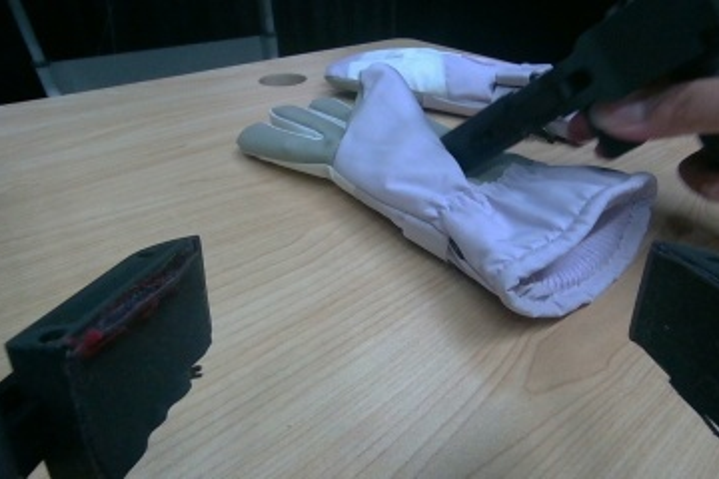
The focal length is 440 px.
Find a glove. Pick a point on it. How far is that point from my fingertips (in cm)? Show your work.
Where the fingertips would meet: at (416, 268), depth ≈ 11.4 cm
Glove: at (536, 224), depth ≈ 17.8 cm
Forward = object depth − fingertip depth = 17.8 − 11.4 = 6.4 cm
Right of the fingertips ≈ 5.5 cm
Down from the fingertips ≈ -1.4 cm
Total distance = √(forward² + right² + down²) = √(6.4² + 5.5² + (-1.4)²) = 8.6 cm
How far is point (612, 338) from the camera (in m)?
0.170
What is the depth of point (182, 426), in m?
0.138
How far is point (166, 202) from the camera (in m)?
0.251
